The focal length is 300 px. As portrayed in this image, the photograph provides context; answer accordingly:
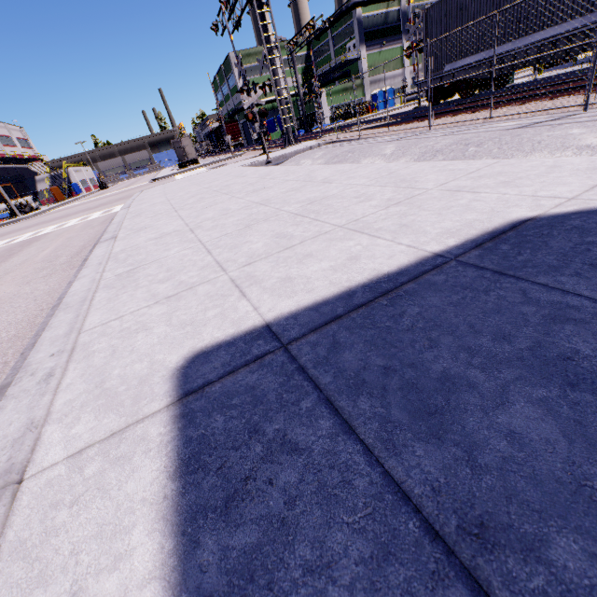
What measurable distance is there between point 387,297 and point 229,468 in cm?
121

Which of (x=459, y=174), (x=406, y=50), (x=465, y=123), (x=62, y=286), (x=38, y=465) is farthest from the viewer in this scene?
(x=406, y=50)

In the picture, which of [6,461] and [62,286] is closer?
[6,461]

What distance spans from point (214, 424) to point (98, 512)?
462 mm

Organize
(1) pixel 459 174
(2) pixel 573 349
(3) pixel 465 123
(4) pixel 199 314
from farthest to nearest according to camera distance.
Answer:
(3) pixel 465 123 → (1) pixel 459 174 → (4) pixel 199 314 → (2) pixel 573 349

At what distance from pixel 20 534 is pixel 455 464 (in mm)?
1503

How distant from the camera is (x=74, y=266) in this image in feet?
19.0

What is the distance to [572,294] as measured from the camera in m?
1.41

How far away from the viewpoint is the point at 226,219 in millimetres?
4754

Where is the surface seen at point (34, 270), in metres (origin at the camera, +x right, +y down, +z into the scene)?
(-5.71, -0.61, 6.45)

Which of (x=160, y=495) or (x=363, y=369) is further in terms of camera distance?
(x=363, y=369)

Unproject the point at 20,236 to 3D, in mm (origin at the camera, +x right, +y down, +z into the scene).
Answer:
(-13350, -2984, 14359)

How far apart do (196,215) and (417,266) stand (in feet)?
16.2

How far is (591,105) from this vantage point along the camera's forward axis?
19.4ft

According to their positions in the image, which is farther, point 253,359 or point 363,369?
point 253,359

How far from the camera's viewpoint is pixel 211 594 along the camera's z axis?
2.56ft

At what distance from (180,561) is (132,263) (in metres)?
3.68

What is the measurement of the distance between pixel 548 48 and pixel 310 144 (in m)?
10.1

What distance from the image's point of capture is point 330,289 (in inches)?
78.9

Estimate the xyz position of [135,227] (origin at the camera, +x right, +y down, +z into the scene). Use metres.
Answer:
(-3.47, -1.52, 6.36)

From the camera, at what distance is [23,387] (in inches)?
72.6

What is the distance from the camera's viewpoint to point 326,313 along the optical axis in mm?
1768

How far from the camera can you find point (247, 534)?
879mm
